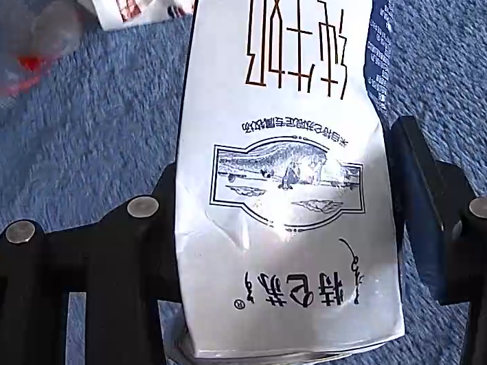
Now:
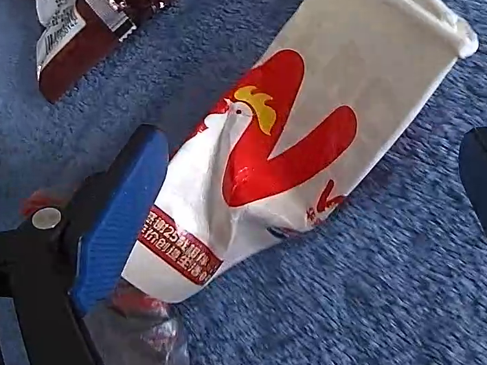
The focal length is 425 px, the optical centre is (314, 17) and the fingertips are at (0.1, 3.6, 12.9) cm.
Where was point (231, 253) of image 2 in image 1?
[146, 11]
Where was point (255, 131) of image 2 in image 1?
out of view
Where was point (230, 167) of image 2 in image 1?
out of view
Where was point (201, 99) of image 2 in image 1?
out of view
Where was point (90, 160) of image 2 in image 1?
out of view
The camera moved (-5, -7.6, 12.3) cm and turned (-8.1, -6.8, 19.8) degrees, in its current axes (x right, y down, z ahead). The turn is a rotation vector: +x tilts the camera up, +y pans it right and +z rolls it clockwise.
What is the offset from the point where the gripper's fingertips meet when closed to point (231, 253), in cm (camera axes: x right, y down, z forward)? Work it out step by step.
In image 1: (146, 11)
Lens distortion: too large to triangulate
Depth by eye ≈ 11.0 cm
Right of the camera ≈ -2.4 cm
Down from the camera ≈ 7.0 cm
Offset = (right, down, depth) - fingertips = (-2.4, 7.0, 11.0) - (0.1, 3.6, 12.9) = (-2.5, 3.4, -1.9) cm
Between the fingers? no
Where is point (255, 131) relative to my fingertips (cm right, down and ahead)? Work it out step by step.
In image 1: out of view, so can't triangulate
Depth by eye ≈ 11.3 cm
Right of the camera = (x - centre x) * depth / focal length = (255 - 314) * 11.3 / 425 = -1.6 cm
Down from the camera = (y - centre y) * depth / focal length = (131 - 17) * 11.3 / 425 = 3.0 cm
Offset = (right, down, depth) - fingertips = (-1.6, 3.0, 11.3) - (0.1, 3.6, 12.9) = (-1.7, -0.6, -1.6) cm
Between the fingers? yes
